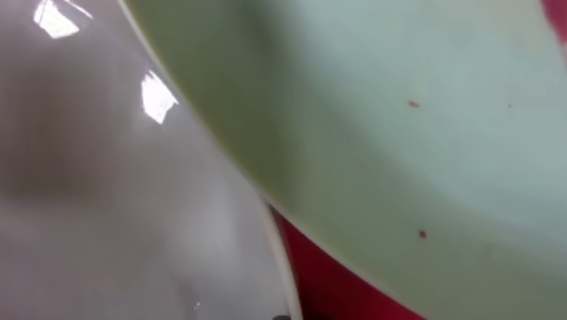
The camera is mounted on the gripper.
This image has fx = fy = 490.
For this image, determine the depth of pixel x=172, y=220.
9.8 centimetres
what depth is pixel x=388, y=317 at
9.1 centimetres
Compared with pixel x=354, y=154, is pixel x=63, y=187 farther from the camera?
Yes
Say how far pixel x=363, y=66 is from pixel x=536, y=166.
3.3 centimetres
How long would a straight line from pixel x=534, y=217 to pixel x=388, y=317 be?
3.2 centimetres
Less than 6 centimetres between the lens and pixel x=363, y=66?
No
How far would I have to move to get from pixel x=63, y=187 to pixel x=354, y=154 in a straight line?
6.4 centimetres
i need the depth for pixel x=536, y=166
7.8 centimetres
